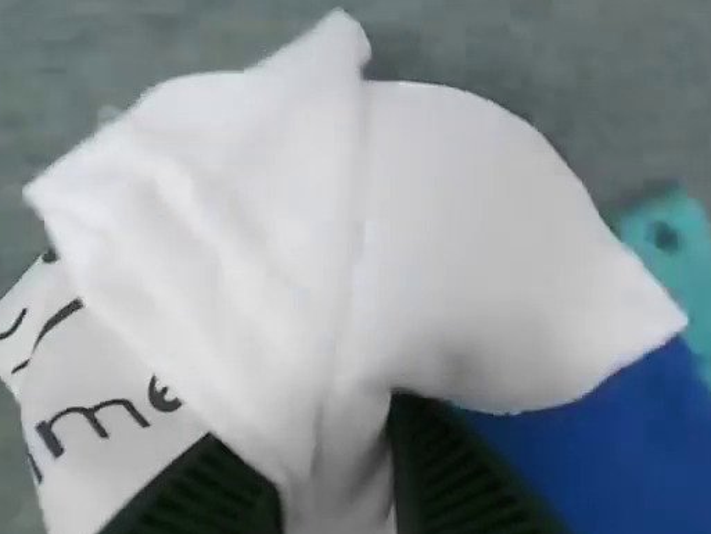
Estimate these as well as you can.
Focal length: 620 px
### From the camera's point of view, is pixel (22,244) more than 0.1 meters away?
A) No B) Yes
B

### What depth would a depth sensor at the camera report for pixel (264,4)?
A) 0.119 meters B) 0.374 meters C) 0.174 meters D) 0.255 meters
D

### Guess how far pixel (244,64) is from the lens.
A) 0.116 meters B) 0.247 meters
B

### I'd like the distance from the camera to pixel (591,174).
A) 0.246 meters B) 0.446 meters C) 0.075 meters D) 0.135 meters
A

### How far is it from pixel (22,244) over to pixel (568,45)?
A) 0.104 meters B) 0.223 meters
B

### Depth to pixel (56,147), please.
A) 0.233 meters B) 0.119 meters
A

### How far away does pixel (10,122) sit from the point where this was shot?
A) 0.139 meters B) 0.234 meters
B

